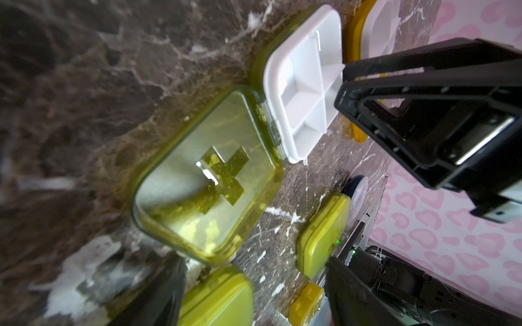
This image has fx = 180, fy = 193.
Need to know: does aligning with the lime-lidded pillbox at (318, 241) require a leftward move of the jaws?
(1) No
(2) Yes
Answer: 1
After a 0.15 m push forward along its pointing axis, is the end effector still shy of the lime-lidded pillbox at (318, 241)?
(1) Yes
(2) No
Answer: 2
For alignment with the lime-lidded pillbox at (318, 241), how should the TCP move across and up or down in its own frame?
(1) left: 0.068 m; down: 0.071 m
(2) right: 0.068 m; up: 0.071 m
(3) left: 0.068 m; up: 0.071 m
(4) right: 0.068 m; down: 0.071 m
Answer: 4
